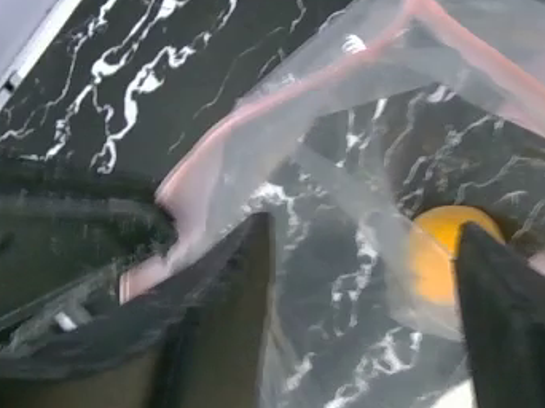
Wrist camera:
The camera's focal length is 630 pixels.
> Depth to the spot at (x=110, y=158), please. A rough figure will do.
approx. 0.52 m
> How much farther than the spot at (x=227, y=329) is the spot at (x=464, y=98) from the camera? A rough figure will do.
approx. 0.29 m
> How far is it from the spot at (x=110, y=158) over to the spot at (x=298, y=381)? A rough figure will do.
approx. 0.23 m
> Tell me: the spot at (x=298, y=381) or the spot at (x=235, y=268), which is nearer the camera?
the spot at (x=235, y=268)
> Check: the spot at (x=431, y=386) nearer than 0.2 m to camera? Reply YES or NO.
NO
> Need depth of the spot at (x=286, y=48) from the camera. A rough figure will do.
approx. 0.45 m
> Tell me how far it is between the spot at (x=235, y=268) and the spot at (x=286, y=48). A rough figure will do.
approx. 0.36 m
